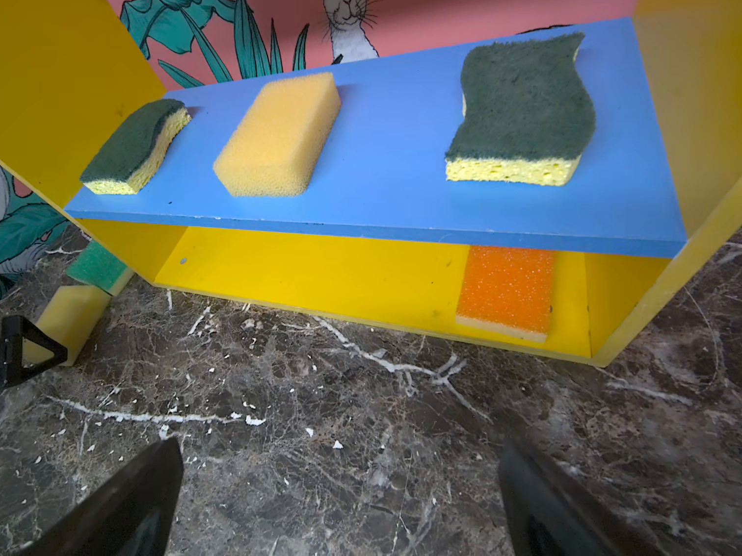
As a diptych made by cutting this image in two, which panel shows the orange-yellow sponge @ x=503, y=305, left or right?
(a) right
(b) left
a
To approach the green sponge @ x=526, y=130 from its side facing away from the gripper, should you come in from the left or right, in the camera's view?
(a) left
(b) right
b
To bring the camera into contact with one of the orange-yellow sponge @ x=503, y=305 or the green sponge @ x=526, y=130, which needs less travel?
(a) the green sponge
(b) the orange-yellow sponge
a
Suppose a person claims the green sponge @ x=526, y=130 is farther from the lens than the orange-yellow sponge @ x=503, y=305. Is that person right or wrong?
(a) wrong
(b) right
a
In a coordinate system for this image where y increases upward, would the orange-yellow sponge @ x=503, y=305 get a lower y value than the yellow sponge @ x=264, y=164?
(a) no
(b) yes
b
If the robot kept only the right half of the image, would the orange-yellow sponge @ x=503, y=305 still be visible?
(a) no
(b) yes
b
